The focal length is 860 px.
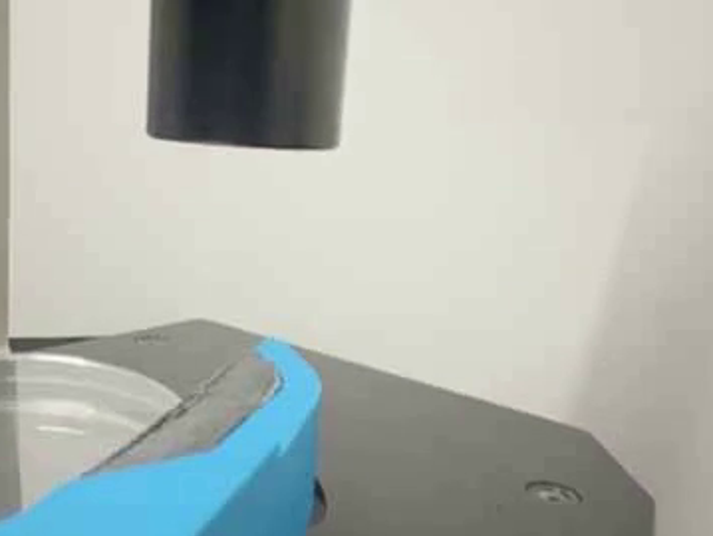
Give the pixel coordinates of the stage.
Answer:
(431, 505)

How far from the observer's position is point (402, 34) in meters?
0.557

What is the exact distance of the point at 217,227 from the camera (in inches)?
22.75

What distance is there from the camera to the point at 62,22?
0.546m

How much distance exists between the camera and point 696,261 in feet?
1.900

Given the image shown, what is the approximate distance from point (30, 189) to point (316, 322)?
0.214 m

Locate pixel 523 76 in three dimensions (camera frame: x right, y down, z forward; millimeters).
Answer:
(104, -121, 562)

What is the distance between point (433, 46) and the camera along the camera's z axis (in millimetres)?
559

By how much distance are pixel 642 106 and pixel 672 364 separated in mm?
167

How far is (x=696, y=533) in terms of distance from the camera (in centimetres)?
56.9

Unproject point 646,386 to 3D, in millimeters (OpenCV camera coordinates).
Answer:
(189, 78, 591)

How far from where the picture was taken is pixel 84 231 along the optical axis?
570 mm

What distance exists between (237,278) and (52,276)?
12.7 centimetres

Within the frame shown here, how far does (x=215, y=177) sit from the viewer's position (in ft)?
1.873

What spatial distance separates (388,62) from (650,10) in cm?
16.0
